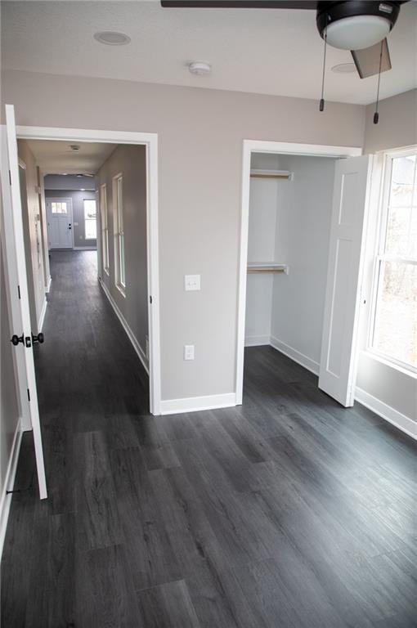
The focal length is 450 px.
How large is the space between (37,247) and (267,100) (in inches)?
183

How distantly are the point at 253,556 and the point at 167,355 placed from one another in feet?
5.78

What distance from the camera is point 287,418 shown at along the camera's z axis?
3.75m

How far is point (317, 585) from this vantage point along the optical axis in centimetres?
208

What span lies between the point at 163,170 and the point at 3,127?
1090mm

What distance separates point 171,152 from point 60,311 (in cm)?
483

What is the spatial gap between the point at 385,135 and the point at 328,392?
7.34ft

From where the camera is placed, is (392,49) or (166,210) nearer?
(392,49)

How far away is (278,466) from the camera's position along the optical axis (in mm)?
3041

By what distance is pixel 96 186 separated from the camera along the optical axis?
33.9 ft

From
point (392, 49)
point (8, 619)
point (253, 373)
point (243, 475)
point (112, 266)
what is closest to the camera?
point (8, 619)

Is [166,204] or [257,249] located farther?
[257,249]

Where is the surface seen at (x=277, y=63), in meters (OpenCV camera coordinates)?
(0.41, -1.49, 2.69)

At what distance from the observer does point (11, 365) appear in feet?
10.4

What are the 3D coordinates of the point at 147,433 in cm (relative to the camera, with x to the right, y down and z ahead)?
(-46, 91, 345)

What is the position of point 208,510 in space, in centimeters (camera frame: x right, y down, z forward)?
(0, 112, 259)

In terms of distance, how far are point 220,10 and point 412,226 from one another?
2.23m

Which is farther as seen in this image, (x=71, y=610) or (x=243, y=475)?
(x=243, y=475)

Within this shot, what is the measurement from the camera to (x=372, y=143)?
12.2ft

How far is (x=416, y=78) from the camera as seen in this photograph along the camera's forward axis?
297cm

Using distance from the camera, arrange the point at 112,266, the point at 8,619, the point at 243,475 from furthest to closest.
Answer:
1. the point at 112,266
2. the point at 243,475
3. the point at 8,619

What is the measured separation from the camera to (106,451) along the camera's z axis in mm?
3189

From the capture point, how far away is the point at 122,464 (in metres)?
3.03
